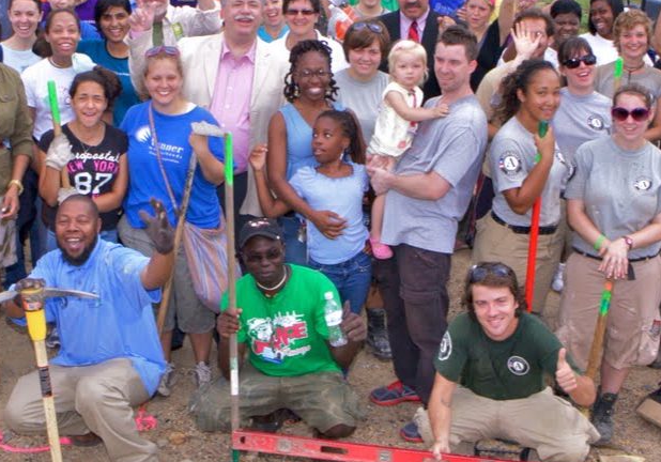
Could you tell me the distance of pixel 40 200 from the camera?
653 centimetres

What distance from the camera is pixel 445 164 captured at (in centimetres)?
562

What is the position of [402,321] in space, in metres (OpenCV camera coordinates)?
(0.37, 0.46, 5.93)

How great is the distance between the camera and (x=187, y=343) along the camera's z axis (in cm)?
691

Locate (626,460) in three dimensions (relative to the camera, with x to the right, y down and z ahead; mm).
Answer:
(1422, 1101, 5589)

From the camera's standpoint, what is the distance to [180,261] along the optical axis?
6.20 meters

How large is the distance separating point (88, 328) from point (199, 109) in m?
1.38

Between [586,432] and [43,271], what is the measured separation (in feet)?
8.72

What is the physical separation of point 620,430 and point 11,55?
13.2 ft

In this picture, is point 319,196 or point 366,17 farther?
point 366,17

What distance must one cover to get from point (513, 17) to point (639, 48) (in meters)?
1.49

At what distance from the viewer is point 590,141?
5.80 m

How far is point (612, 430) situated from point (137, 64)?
3.33m

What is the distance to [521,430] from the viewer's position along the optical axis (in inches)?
209

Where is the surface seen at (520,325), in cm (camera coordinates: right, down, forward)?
(85, 42, 516)

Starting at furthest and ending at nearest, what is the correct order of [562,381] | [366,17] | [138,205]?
[366,17] → [138,205] → [562,381]

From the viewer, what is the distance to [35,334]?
500 centimetres

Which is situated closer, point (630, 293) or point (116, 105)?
point (630, 293)

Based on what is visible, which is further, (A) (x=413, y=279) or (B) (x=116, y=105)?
(B) (x=116, y=105)

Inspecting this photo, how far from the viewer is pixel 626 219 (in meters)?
5.57

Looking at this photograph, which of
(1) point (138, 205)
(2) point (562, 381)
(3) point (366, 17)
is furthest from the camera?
(3) point (366, 17)

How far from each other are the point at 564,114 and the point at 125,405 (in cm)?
275

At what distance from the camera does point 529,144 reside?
18.4 ft
